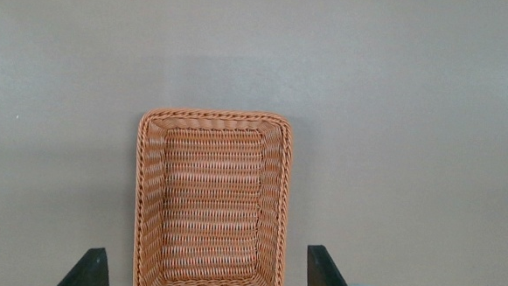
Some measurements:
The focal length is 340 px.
* **gripper tip distance to the basket at (213, 167):** 434 millimetres
